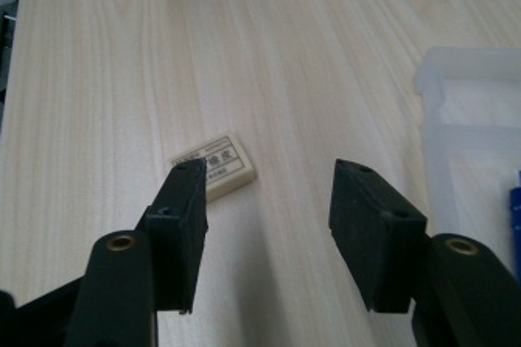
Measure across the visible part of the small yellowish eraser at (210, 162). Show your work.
Physical span ≈ 2.3 cm
Endpoints: (202, 145), (225, 192)
Span in pixels = √((225 - 202)² + (192 - 145)²) = 52 px
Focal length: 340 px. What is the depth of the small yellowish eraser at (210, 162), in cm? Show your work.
Depth = focal length × physical span / span in pixels = 340 × 2.3 / 52 = 15.0 cm
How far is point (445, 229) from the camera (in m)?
0.140
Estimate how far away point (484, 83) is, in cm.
16.8
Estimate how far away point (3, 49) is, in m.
1.097
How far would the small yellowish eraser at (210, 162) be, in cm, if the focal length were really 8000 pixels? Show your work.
Depth = focal length × physical span / span in pixels = 8000 × 2.3 / 52 = 353.8 cm
